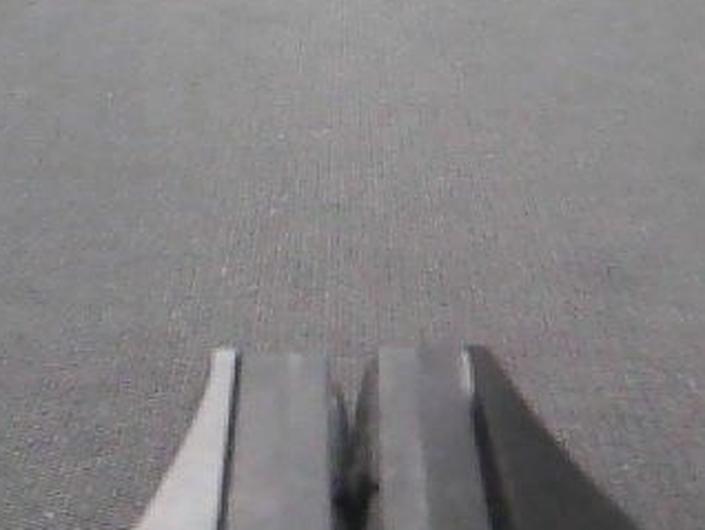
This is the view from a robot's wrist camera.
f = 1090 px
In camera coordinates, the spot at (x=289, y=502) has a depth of 9 cm.
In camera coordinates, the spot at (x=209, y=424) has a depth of 10 cm.
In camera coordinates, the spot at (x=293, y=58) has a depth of 62 cm.
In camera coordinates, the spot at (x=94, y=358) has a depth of 37 cm.
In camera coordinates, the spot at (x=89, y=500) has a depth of 32 cm.
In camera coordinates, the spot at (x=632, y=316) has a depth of 40 cm.
